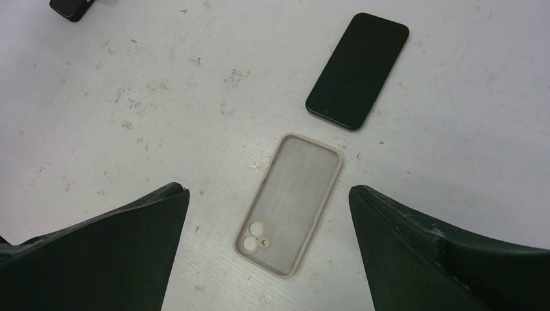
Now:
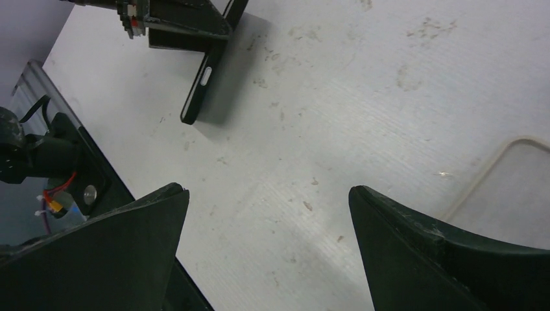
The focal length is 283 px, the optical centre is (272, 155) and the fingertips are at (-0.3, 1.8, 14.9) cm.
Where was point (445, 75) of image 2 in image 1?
[248, 104]
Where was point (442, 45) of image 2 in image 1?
[244, 85]
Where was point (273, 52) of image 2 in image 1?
[135, 101]
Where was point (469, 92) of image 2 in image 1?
[262, 112]
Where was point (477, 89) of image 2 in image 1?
[266, 110]
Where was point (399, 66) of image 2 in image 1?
[221, 101]
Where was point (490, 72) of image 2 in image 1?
[271, 99]
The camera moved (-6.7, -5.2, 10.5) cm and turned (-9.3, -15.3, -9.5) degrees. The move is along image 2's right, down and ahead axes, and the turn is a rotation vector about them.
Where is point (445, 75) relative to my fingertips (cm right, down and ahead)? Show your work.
Match in image 1: (248, 104)
Lens distortion: small
Corrected for the turn = (248, 104) rotated by (9.3, 15.3, 9.5) degrees = (338, 56)
Parallax in x = 338 - 445 = -107 px
Pixels from centre = 338 - 272 = 66 px
Depth = (focal length * move right - pixels from centre * move ahead) / parallax = (283 * (-6.7) - 66 * 10.5) / (-107) = (-1896.1 - 693) / (-107) = -2589.1 / (-107) = 24.2 cm
Right of the camera ≈ 15.0 cm
Down from the camera ≈ -6.9 cm
From the fingertips = (right, down, depth) - fingertips = (15.0, -6.9, 24.2) - (-0.3, 1.8, 14.9) = (15.3, -8.7, 9.3) cm
Between the fingers? no
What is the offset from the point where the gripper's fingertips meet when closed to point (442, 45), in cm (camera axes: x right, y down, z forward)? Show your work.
Match in image 1: (244, 85)
Lens distortion: small
Corrected for the turn = (244, 85) rotated by (9.3, 15.3, 9.5) degrees = (337, 35)
Parallax in x = 337 - 442 = -105 px
Pixels from centre = 337 - 272 = 65 px
Depth = (focal length * move right - pixels from centre * move ahead) / parallax = (283 * (-6.7) - 65 * 10.5) / (-105) = (-1896.1 - 682.5) / (-105) = -2578.6 / (-105) = 24.6 cm
Right of the camera ≈ 15.0 cm
Down from the camera ≈ -9.7 cm
From the fingertips = (right, down, depth) - fingertips = (15.0, -9.7, 24.6) - (-0.3, 1.8, 14.9) = (15.3, -11.5, 9.7) cm
Between the fingers? no
